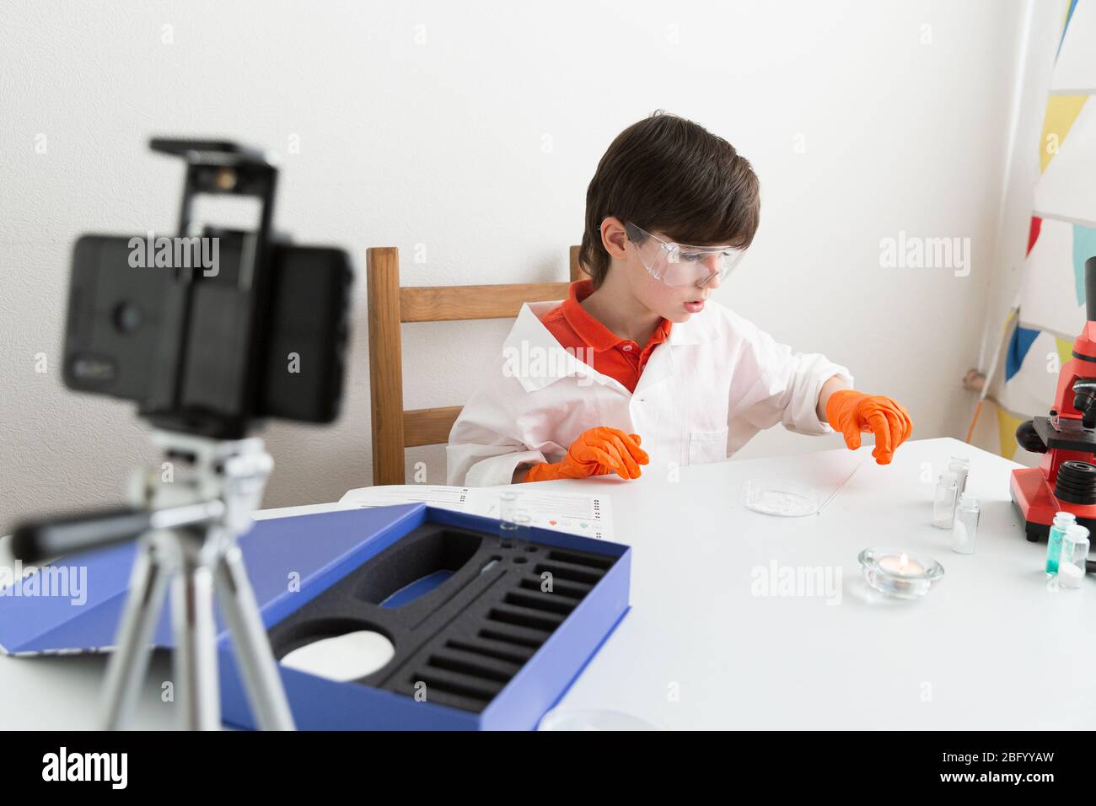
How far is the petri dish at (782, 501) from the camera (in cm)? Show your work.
Edges: (744, 497), (821, 501)
True size ≈ 11.0 cm
Size in the image = √((821 − 744)² + (501 − 497)²) = 77 px
Focal length ≈ 830 px
Distance from the camera = focal length × true size ÷ size in the image = 830 × 11.0 ÷ 77 = 118.6 cm
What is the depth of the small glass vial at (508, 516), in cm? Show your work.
Edges: (508, 491), (507, 541)
True size ≈ 5.4 cm
Size in the image = √((508 − 507)² + (541 − 491)²) = 50 px
Distance from the camera = focal length × true size ÷ size in the image = 830 × 5.4 ÷ 50 = 89.6 cm
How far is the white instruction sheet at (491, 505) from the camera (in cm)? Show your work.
Edges: (345, 493), (612, 526)
True size ≈ 36.3 cm
Size in the image = √((612 − 345)² + (526 − 493)²) = 269 px
Distance from the camera = focal length × true size ÷ size in the image = 830 × 36.3 ÷ 269 = 112.0 cm
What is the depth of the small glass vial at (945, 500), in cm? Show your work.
Edges: (950, 471), (940, 528)
True size ≈ 7.7 cm
Size in the image = √((950 − 940)² + (528 − 471)²) = 58 px
Distance from the camera = focal length × true size ÷ size in the image = 830 × 7.7 ÷ 58 = 110.2 cm
